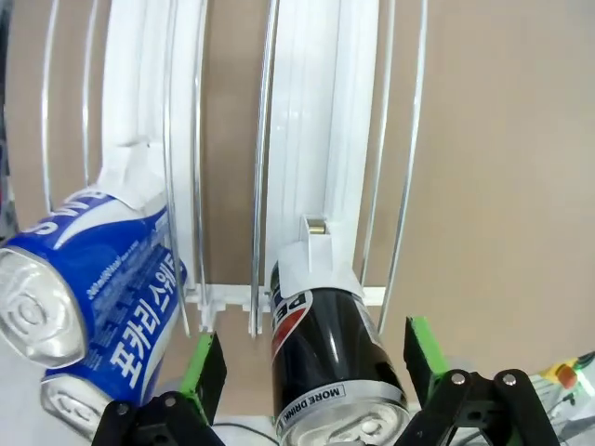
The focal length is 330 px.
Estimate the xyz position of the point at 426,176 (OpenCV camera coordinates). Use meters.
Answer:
(0.090, -0.048, 0.235)

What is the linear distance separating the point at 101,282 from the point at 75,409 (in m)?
0.063

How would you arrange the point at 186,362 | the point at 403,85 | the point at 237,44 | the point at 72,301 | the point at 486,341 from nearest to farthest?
the point at 72,301
the point at 237,44
the point at 403,85
the point at 186,362
the point at 486,341

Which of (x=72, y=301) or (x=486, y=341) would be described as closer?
(x=72, y=301)

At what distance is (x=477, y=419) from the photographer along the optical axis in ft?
0.291

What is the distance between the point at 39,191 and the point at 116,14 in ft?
0.483

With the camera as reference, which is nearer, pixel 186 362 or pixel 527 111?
pixel 527 111

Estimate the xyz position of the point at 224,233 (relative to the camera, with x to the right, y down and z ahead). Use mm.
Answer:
(-57, -5, 234)

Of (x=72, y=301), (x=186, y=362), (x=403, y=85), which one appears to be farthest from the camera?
(x=186, y=362)

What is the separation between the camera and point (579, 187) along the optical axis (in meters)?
0.253

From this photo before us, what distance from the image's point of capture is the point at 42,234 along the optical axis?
0.309 ft

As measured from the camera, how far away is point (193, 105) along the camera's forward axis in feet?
0.645

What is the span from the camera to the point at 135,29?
172 millimetres

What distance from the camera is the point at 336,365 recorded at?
125 millimetres

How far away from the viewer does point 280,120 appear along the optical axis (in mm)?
206

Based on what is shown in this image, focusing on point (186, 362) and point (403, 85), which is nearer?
point (403, 85)

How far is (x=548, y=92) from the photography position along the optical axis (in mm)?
216

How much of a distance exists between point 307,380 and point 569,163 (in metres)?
0.305

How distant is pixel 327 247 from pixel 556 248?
0.838 ft

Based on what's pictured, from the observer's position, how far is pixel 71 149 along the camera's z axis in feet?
0.653

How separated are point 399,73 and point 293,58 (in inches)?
2.90

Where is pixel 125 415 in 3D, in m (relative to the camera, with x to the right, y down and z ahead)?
(-0.056, 0.055, 0.085)

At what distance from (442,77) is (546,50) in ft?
0.388
